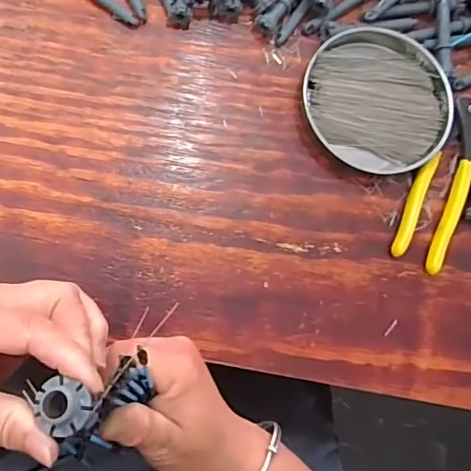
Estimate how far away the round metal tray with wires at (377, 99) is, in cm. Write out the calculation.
Edges: (302, 99), (453, 99)
Real size ≈ 13.6 cm
Size in pixels = 453 - 302 = 151 px
Focal length ≈ 510 px
Depth = focal length · real size / size in pixels = 510 · 13.6 / 151 = 45.9 cm
